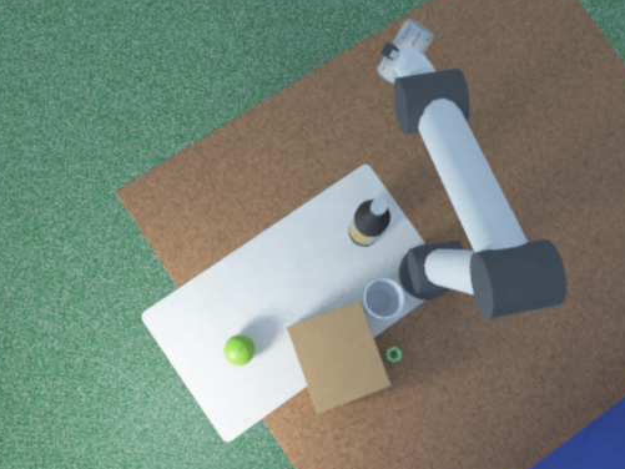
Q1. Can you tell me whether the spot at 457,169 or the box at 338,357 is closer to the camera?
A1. The spot at 457,169

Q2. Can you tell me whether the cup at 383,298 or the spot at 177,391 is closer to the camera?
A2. The cup at 383,298

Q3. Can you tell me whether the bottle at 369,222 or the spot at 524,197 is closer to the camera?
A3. The bottle at 369,222

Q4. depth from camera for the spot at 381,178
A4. 1.60 metres

